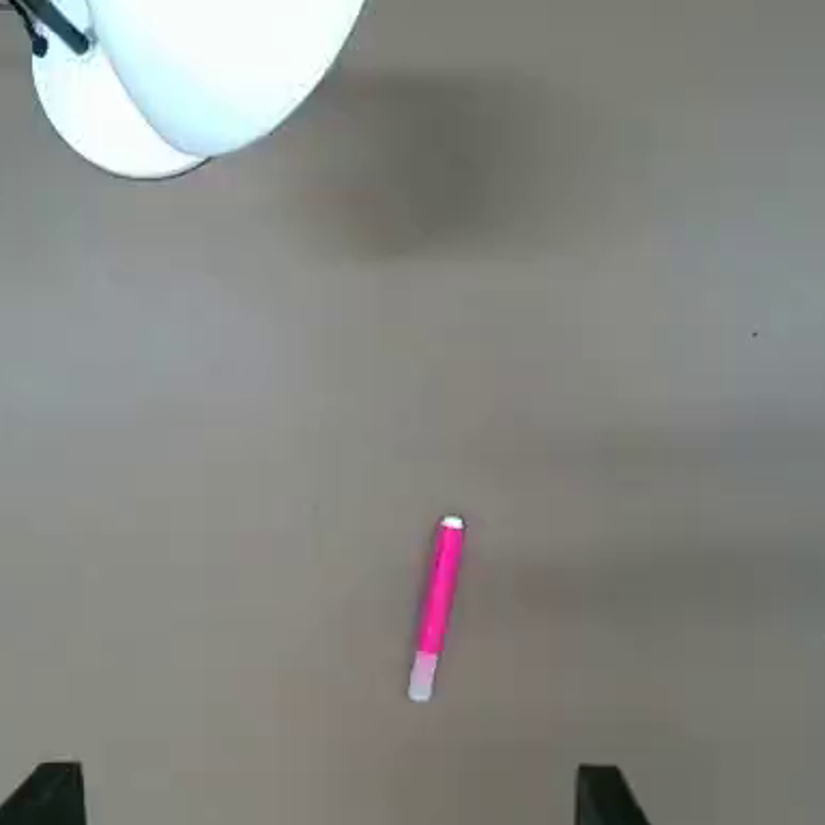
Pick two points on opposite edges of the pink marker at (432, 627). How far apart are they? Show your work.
Physical size ≈ 13.6 cm
Edges: (418, 702), (454, 516)
Size in pixels = √((454 - 418)² + (702 - 516)²) = 189 px
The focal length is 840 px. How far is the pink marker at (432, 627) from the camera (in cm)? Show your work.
Distance = focal length · physical size / size in pixels = 840 · 13.6 / 189 = 60.4 cm
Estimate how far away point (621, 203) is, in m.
0.555
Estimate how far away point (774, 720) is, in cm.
60.5
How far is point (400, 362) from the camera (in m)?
0.569
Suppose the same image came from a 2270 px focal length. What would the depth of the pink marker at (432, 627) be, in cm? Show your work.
Distance = focal length · physical size / size in pixels = 2270 · 13.6 / 189 = 163.3 cm
